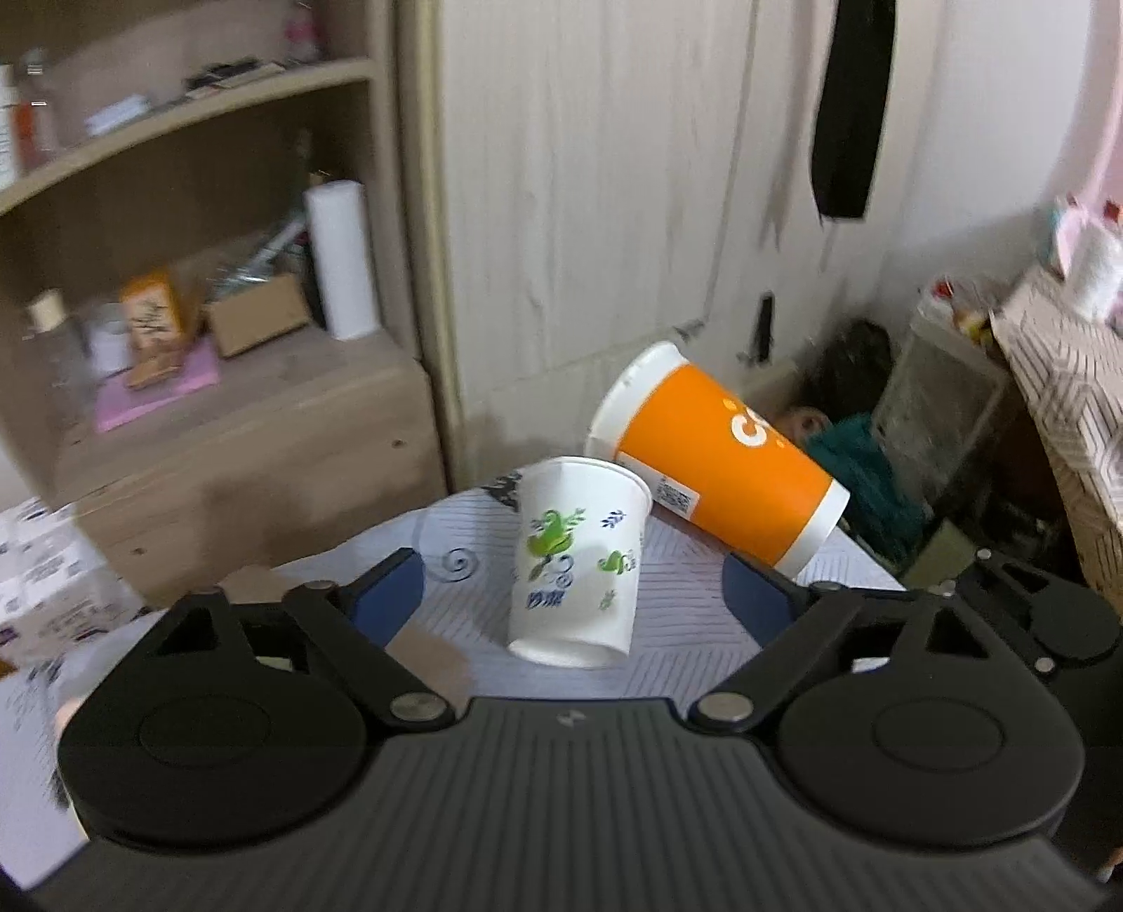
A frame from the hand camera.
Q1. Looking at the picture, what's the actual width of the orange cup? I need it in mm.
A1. 68 mm.

